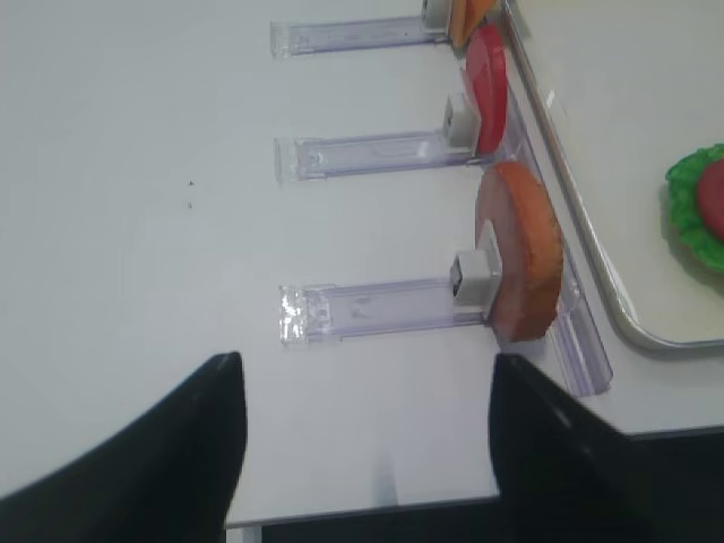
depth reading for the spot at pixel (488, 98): 0.36 m
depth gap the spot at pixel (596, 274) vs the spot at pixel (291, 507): 0.07 m
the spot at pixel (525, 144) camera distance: 0.41 m
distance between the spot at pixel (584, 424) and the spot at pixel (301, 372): 0.25 m
